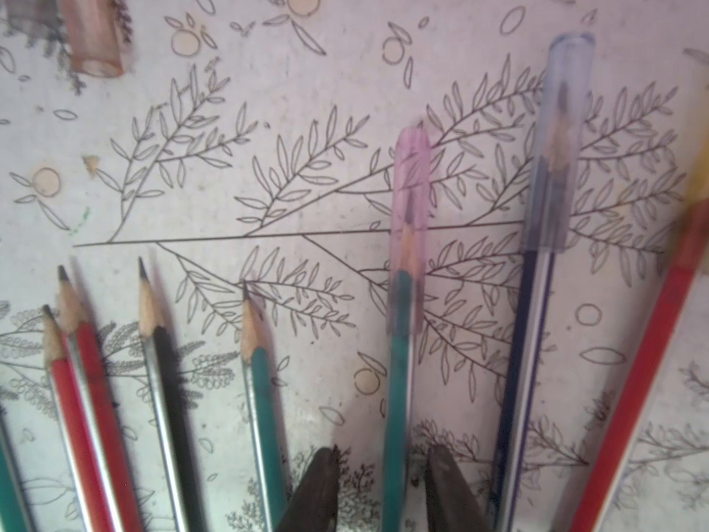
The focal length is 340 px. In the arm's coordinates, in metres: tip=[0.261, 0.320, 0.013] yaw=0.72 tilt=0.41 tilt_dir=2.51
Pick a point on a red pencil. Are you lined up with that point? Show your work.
Red pencil: pixel (626, 399)
Going straight down, the gripper lands at: (382, 467)
Offset right in the image ≈ 0.065 m
Offset up in the image ≈ 0.021 m
Image right, in the arm's axes = (cos(yaw), sin(yaw)) = (cos(0.72), sin(0.72)) = (0.752, 0.659)
Image up, in the arm's axes = (-sin(yaw), cos(yaw)) = (-0.659, 0.752)
Move = offset right × image right + offset up × image up = 0.065 × (0.752, 0.659) + 0.021 × (-0.659, 0.752) = (0.035, 0.059) m
New position = tip + move = (0.261, 0.320) + (0.035, 0.059) = (0.296, 0.379) m
Distance to move = √(0.035² + 0.059²) = 0.069 m
Lined up (within 0.02 m)? 0.069 ≥ 0.02, so no
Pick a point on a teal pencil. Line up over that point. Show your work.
Teal pencil: pixel (396, 399)
Going straight down, the gripper lands at: (382, 467)
Offset right in the image ≈ 0.004 m
Offset up in the image ≈ 0.019 m
Image right, in the arm's axes = (cos(yaw), sin(yaw)) = (cos(0.72), sin(0.72)) = (0.752, 0.659)
Image up, in the arm's axes = (-sin(yaw), cos(yaw)) = (-0.659, 0.752)
Move = offset right × image right + offset up × image up = 0.004 × (0.752, 0.659) + 0.019 × (-0.659, 0.752) = (-0.010, 0.017) m
New position = tip + move = (0.261, 0.320) + (-0.010, 0.017) = (0.251, 0.337) m
Distance to move = √((-0.010)² + 0.017²) = 0.01972 m
Lined up before moving (within 0.02 m)? 0.01972 < 0.02, so yes
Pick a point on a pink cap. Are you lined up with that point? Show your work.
Pink cap: pixel (410, 188)
Going straight down, the gripper lands at: (382, 467)
Offset right in the image ≈ 0.007 m
Offset up in the image ≈ 0.073 m
Image right, in the arm's axes = (cos(yaw), sin(yaw)) = (cos(0.72), sin(0.72)) = (0.752, 0.659)
Image up, in the arm's axes = (-sin(yaw), cos(yaw)) = (-0.659, 0.752)
Move = offset right × image right + offset up × image up = 0.007 × (0.752, 0.659) + 0.073 × (-0.659, 0.752) = (-0.043, 0.060) m
New position = tip + move = (0.261, 0.320) + (-0.043, 0.060) = (0.218, 0.380) m
Distance to move = √((-0.043)² + 0.060²) = 0.074 m
Lined up (within 0.02 m)? 0.074 ≥ 0.02, so no
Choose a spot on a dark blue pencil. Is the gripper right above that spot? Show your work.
Dark blue pencil: pixel (523, 373)
Going straight down, the gripper lands at: (382, 467)
Offset right in the image ≈ 0.039 m
Offset up in the image ≈ 0.027 m
Image right, in the arm's axes = (cos(yaw), sin(yaw)) = (cos(0.72), sin(0.72)) = (0.752, 0.659)
Image up, in the arm's axes = (-sin(yaw), cos(yaw)) = (-0.659, 0.752)
Move = offset right × image right + offset up × image up = 0.039 × (0.752, 0.659) + 0.027 × (-0.659, 0.752) = (0.012, 0.046) m
New position = tip + move = (0.261, 0.320) + (0.012, 0.046) = (0.273, 0.366) m
Distance to move = √(0.012² + 0.046²) = 0.048 m
Lined up (within 0.02 m)? 0.048 ≥ 0.02, so no
